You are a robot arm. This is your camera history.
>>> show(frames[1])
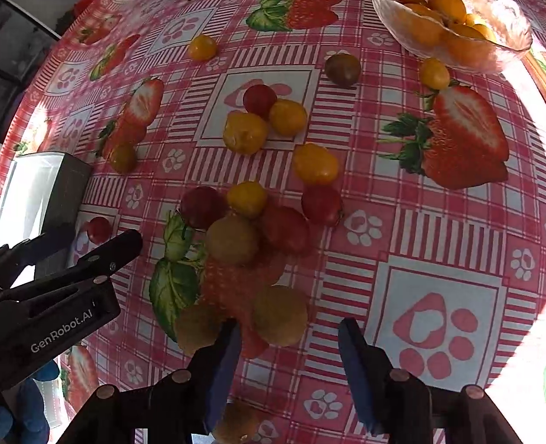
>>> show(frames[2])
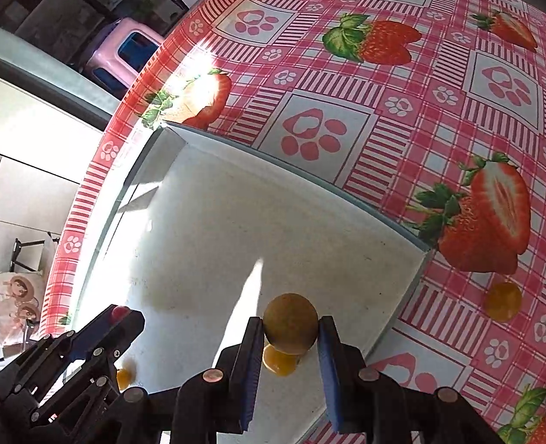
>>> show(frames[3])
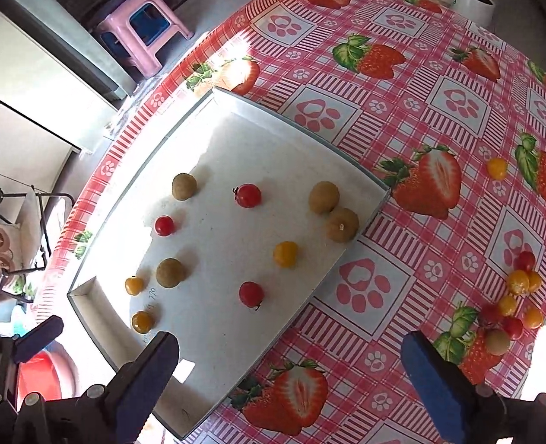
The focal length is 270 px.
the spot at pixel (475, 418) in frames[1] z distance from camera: 4.1cm
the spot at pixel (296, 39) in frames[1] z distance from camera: 17.5cm
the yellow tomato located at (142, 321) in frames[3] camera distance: 22.4cm
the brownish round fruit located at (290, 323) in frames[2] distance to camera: 10.6cm
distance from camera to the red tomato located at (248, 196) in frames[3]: 23.1cm
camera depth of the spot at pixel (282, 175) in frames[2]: 16.0cm
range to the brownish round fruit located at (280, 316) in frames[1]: 10.9cm
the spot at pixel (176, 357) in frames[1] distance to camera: 13.9cm
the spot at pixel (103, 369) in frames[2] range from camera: 11.1cm
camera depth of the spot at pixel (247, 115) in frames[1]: 13.9cm
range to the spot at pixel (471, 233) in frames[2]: 12.6cm
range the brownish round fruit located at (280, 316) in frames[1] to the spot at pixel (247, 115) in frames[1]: 10.6cm
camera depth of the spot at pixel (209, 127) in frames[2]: 22.1cm
